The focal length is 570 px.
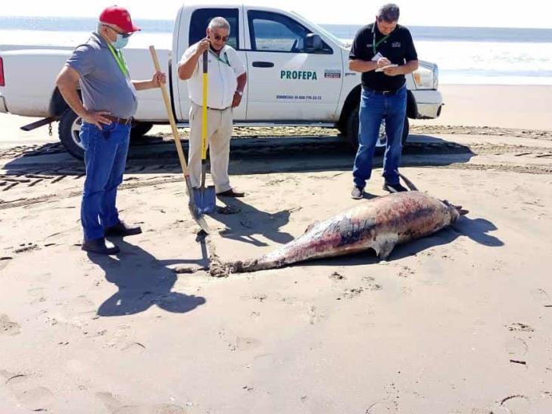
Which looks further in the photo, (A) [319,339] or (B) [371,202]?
(B) [371,202]

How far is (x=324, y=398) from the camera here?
295cm

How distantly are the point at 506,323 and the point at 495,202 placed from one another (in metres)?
2.60

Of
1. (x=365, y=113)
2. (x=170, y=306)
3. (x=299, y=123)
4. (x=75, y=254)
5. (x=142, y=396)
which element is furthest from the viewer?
(x=299, y=123)

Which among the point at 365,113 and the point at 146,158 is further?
the point at 146,158

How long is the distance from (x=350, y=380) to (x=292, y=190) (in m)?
3.65

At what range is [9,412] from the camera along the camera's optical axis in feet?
9.48

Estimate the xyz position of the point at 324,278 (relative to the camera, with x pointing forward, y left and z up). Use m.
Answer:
(4.23, -0.36, -0.53)

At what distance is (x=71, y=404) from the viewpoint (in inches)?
116

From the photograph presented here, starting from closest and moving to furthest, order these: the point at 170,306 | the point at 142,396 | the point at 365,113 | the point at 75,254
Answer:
1. the point at 142,396
2. the point at 170,306
3. the point at 75,254
4. the point at 365,113

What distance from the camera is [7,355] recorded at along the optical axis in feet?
11.0

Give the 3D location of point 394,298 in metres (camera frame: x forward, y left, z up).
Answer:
(3.93, -0.83, -0.64)

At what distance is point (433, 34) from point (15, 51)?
2173 inches

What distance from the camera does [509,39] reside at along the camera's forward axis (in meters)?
51.1

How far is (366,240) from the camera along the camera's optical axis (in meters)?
4.56

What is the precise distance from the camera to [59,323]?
3717mm

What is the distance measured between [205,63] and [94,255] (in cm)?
201

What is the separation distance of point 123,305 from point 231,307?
74 cm

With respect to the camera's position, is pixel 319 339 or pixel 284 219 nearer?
pixel 319 339

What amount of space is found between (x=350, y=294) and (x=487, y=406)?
1313 mm

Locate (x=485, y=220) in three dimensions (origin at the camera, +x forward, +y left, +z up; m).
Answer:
(5.41, -2.02, -0.13)

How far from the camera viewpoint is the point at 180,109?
301 inches

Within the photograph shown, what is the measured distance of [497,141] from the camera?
917 cm
